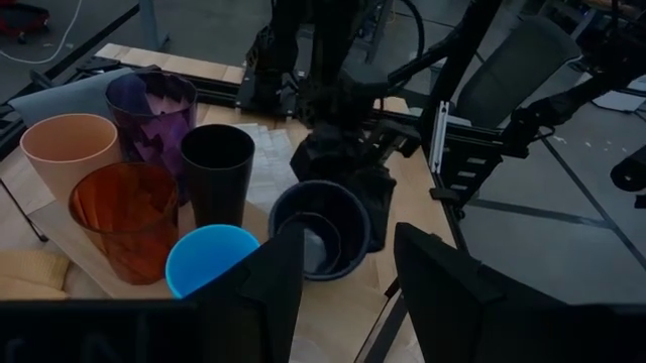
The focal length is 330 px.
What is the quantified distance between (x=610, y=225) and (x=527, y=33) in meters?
1.669

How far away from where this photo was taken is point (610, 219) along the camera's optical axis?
2.254 m

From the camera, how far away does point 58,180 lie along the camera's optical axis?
0.999 ft

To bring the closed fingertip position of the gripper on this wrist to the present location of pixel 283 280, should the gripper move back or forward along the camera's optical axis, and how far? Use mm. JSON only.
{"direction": "back", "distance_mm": 37}

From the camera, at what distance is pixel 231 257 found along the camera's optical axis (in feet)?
1.142

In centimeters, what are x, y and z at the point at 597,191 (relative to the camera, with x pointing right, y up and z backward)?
(209.6, -5.0, -249.0)

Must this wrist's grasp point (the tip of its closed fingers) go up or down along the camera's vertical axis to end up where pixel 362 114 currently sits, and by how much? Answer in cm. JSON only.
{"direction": "up", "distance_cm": 11.0}

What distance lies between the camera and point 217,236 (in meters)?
0.326

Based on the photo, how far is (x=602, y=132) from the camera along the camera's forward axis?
3.299 meters

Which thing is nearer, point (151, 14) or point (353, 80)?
point (353, 80)

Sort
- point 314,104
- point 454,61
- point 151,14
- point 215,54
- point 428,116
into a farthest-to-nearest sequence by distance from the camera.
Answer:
point 215,54
point 151,14
point 428,116
point 454,61
point 314,104

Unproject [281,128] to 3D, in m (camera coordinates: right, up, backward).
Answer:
(-0.092, 0.117, -0.682)

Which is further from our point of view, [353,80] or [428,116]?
[428,116]

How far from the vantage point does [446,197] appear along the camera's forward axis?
635 millimetres

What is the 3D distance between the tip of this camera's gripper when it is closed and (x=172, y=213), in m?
0.263

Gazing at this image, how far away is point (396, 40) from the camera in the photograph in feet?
12.096

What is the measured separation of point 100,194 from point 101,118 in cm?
8.5

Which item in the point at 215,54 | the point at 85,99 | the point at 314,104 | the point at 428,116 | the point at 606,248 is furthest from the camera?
the point at 215,54

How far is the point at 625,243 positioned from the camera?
211.1 cm

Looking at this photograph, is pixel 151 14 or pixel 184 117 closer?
pixel 184 117

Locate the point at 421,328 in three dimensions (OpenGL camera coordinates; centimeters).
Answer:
(2.5, -3.8, -8.6)

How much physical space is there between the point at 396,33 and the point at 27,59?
343.0 centimetres

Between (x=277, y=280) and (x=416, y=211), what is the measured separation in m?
0.564

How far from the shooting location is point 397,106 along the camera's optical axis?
2.829 ft

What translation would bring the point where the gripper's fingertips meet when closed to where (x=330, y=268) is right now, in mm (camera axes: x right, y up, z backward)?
(-4, -70, -237)

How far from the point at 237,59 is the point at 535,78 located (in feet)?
7.497

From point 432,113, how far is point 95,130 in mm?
627
